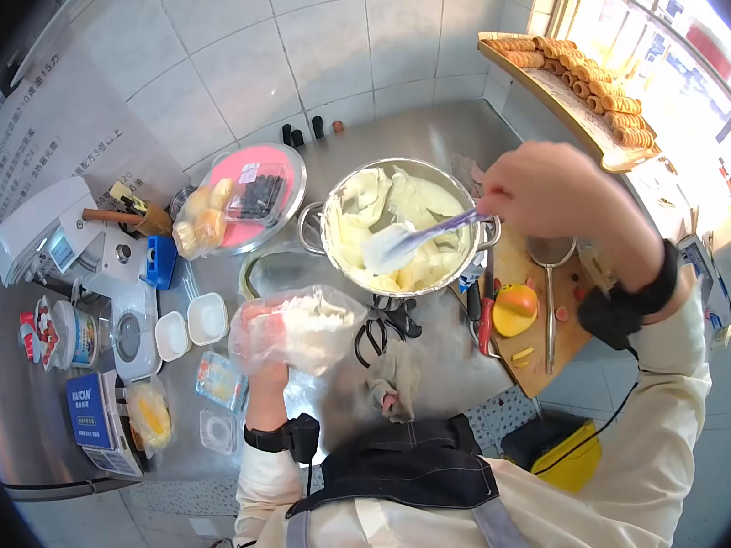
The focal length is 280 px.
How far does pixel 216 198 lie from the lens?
475 mm

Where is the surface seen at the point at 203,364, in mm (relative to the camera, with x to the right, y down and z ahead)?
(-366, 200, 532)

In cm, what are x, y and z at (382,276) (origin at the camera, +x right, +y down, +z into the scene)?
(3.0, 0.5, 49.5)

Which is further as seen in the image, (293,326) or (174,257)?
(174,257)

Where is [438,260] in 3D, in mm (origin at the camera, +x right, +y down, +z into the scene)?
(138, -26, 520)

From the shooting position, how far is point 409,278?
1.639ft

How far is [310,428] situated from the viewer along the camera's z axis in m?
0.296

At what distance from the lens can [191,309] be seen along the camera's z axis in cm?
56.3

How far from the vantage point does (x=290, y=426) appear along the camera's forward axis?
300 mm

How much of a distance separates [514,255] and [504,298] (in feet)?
0.401

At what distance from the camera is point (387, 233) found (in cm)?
33.1

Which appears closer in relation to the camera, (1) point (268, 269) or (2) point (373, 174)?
(2) point (373, 174)

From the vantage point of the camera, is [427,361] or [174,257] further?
[174,257]

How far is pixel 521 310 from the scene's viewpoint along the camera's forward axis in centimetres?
49.8

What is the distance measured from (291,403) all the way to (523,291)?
0.531m

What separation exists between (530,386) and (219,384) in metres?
0.662

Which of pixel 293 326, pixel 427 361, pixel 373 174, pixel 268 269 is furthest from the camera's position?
pixel 268 269

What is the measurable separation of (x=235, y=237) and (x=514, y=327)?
0.595 m

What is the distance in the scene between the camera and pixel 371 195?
0.506 metres

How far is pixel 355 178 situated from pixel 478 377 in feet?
1.478

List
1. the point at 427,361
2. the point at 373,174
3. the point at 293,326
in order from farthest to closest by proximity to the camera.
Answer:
the point at 427,361
the point at 373,174
the point at 293,326

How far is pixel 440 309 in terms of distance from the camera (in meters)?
0.568

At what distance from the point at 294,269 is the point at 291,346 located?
1.316 feet
